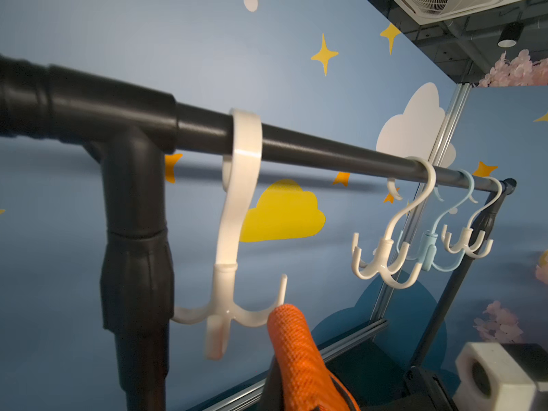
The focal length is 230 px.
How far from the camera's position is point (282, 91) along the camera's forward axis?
0.397 m

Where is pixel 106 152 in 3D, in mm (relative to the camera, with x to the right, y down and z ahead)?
(-64, -19, 93)

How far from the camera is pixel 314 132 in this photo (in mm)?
463

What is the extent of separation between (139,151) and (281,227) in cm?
42.0

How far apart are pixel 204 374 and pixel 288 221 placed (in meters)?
0.383

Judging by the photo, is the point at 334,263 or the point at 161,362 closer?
the point at 161,362

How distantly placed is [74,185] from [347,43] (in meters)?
0.476

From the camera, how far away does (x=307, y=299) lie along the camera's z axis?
2.117 ft

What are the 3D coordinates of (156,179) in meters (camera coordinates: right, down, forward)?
(-0.050, -0.010, 0.102)

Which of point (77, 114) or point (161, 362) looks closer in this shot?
point (77, 114)

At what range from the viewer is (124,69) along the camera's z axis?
0.279m

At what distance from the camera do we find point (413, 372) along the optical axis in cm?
20.2

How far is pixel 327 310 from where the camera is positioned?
2.385 ft

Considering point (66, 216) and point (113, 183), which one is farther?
point (66, 216)

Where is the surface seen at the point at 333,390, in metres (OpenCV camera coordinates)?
(0.019, 0.054, 0.068)

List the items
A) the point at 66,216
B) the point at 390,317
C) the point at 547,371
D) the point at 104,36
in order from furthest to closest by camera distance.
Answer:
the point at 390,317 → the point at 66,216 → the point at 104,36 → the point at 547,371

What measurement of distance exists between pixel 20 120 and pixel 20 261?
0.313 metres

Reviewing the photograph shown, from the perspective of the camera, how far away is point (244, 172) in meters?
0.117

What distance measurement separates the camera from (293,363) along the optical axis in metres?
0.073

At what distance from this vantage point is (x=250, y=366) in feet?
1.990

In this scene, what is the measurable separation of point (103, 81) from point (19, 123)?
28 millimetres

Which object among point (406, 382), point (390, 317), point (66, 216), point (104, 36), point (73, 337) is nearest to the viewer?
point (406, 382)

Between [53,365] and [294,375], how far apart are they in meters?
0.459
